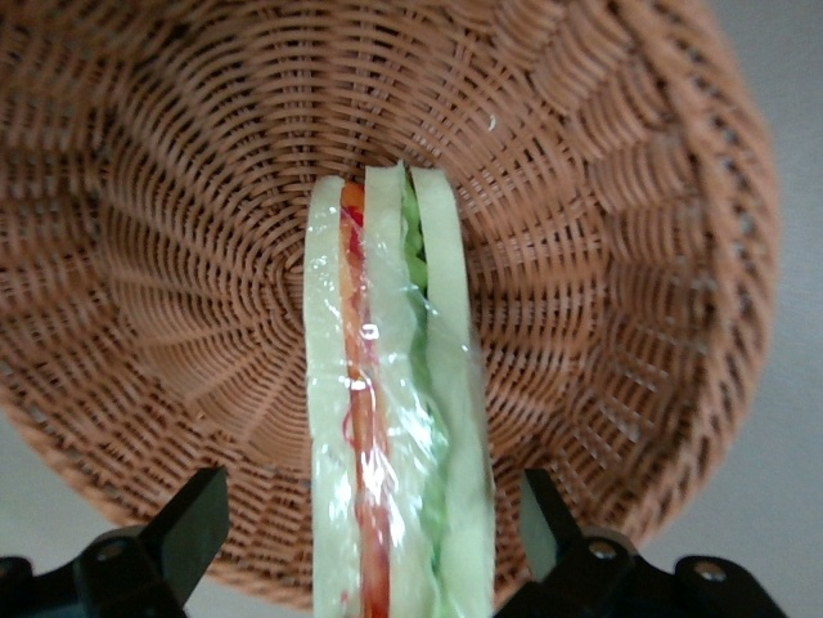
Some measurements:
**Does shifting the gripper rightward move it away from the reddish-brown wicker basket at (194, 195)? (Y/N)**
Y

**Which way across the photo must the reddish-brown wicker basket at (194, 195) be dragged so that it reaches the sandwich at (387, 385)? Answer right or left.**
right

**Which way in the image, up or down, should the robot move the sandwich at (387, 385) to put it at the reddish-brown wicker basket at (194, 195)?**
up

